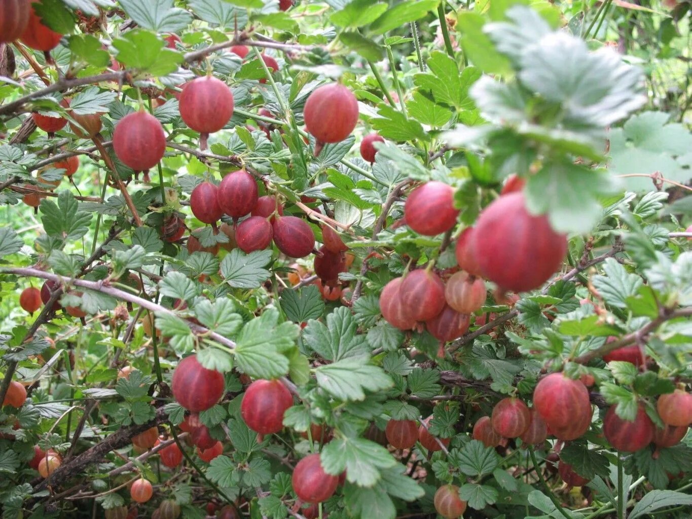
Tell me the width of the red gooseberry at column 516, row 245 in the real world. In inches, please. Maybe 0.8 in.
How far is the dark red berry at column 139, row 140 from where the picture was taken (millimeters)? 292 mm.
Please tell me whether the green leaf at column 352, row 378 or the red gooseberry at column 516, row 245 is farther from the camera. The green leaf lies farther out.
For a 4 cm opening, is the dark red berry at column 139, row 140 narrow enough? Yes.
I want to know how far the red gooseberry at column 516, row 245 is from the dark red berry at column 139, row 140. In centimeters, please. Roughly 15.4 cm.
